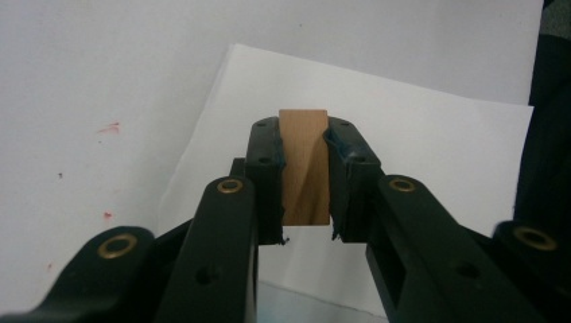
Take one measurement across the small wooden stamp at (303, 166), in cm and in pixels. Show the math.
Actual size: about 4.0 cm
Edge pixels: (303, 109), (305, 225)
Apparent size = sqrt((305 - 303)^2 + (225 - 109)^2) = 116 px
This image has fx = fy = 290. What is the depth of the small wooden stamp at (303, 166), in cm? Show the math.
Depth = focal length * actual size / apparent size = 290 * 4.0 / 116 = 10.0 cm
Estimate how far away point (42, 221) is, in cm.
14.0
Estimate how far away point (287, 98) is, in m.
0.15
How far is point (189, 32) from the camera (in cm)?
15.6
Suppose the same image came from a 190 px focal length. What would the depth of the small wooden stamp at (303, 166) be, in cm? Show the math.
Depth = focal length * actual size / apparent size = 190 * 4.0 / 116 = 6.6 cm
